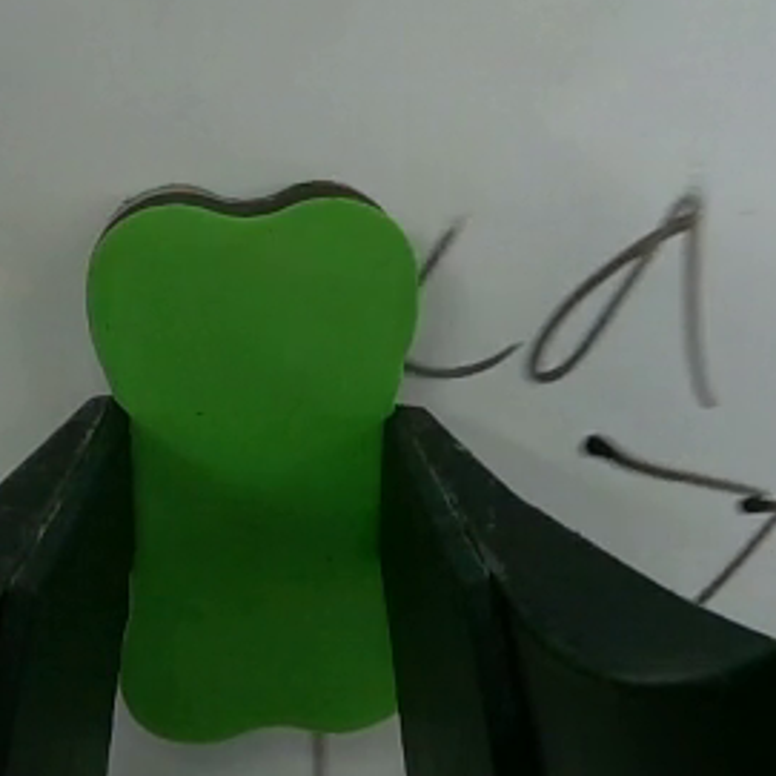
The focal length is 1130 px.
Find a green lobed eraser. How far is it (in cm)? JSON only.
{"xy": [244, 339], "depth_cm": 13.4}
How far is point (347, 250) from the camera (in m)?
0.133
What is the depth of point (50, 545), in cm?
9.5
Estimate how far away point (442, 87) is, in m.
0.144
